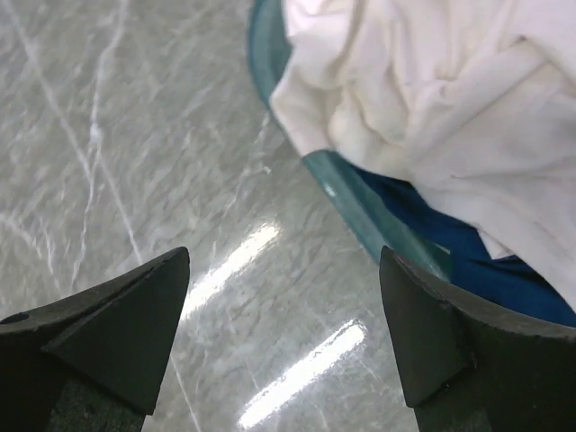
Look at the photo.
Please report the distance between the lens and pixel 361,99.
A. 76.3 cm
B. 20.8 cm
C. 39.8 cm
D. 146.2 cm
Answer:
B
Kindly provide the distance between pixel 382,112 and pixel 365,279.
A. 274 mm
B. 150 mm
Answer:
B
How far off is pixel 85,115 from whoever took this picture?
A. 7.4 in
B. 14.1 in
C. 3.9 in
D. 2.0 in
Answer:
B
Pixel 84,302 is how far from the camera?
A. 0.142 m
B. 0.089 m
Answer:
B
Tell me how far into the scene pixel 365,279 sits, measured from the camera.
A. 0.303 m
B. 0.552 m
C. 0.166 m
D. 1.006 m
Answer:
A
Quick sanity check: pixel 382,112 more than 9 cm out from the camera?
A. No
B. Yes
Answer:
B
